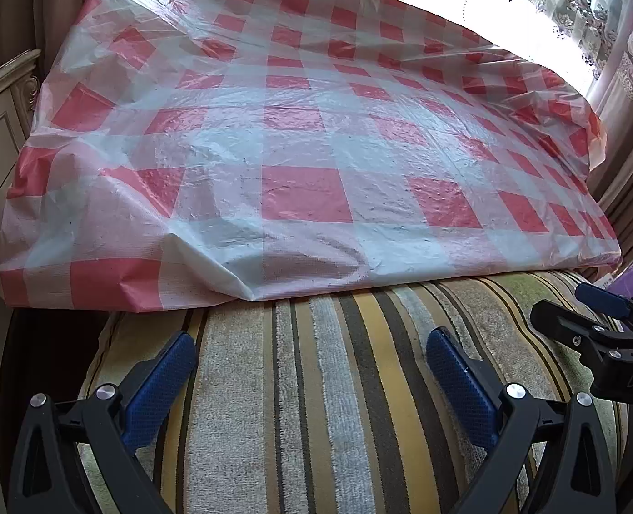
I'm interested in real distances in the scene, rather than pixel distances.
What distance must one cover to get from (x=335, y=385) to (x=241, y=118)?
0.780 ft

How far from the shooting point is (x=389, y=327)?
0.12 m

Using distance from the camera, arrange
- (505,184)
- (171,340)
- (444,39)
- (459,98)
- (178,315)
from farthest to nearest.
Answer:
(444,39)
(459,98)
(505,184)
(178,315)
(171,340)

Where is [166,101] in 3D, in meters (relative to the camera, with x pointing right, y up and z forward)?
(-0.166, 0.172, 0.243)

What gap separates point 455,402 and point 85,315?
17.6 cm

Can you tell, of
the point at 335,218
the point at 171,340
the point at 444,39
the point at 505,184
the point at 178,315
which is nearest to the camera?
the point at 171,340

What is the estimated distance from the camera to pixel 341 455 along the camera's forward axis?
0.08 meters

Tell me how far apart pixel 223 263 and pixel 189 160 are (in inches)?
4.04

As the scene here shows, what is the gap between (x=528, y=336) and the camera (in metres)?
0.12

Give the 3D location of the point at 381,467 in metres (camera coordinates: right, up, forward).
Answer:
(0.023, -0.073, 0.075)

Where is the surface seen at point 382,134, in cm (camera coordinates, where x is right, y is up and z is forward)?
(6.6, 12.2, 25.5)

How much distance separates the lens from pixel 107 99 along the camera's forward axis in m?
0.20

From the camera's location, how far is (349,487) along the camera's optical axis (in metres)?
0.07

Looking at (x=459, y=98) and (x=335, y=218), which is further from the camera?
(x=459, y=98)

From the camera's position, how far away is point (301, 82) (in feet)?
1.03

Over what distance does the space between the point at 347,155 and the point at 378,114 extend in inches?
4.50

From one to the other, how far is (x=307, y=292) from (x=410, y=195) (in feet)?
0.39

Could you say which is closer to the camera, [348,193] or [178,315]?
[178,315]

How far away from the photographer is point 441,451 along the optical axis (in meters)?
0.08

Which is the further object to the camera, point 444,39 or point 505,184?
point 444,39

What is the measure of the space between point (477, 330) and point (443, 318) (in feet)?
0.06

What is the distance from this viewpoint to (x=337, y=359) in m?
0.11

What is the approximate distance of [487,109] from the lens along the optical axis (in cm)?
46.1
